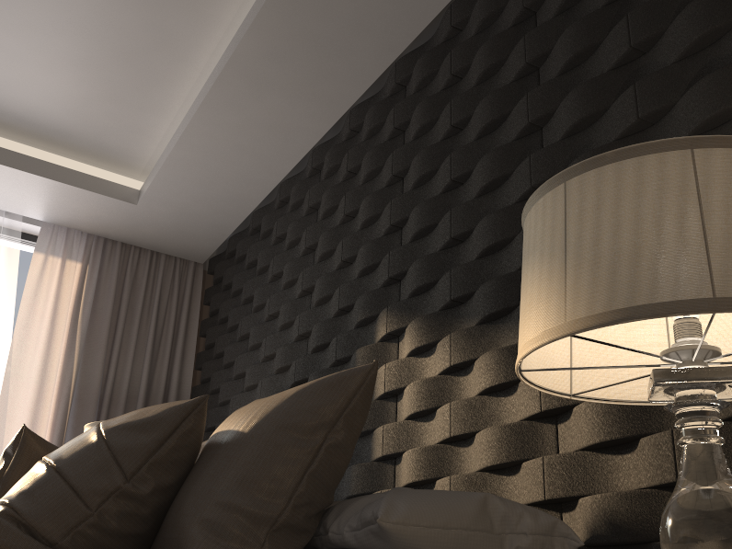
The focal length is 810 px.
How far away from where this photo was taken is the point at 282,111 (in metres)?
3.50

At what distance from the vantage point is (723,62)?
63.8 inches

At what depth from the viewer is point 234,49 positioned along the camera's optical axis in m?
3.11

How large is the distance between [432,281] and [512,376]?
560 mm

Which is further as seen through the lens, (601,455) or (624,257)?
(601,455)

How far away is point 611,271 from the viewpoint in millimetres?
906

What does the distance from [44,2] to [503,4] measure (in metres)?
1.83

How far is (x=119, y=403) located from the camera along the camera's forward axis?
4670mm

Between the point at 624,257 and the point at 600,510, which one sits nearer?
the point at 624,257

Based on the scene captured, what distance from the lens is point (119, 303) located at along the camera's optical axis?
489cm

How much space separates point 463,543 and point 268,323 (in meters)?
2.44

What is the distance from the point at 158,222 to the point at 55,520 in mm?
3013

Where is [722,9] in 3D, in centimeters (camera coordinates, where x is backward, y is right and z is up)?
(-161, 74, 55)

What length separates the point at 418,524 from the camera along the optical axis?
5.09 feet

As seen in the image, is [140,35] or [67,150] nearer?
[140,35]

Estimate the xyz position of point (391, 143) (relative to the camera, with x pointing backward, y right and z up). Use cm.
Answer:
(-306, 10, 50)

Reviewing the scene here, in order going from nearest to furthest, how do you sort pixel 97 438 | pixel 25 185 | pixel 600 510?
pixel 600 510, pixel 97 438, pixel 25 185

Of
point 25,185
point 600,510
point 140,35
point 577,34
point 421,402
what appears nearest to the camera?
point 600,510

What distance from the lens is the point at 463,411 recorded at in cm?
221

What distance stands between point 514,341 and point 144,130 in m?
2.61

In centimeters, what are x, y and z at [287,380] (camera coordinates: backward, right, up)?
(-356, -33, -45)

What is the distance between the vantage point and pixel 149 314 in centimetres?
497

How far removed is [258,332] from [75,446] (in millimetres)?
2054
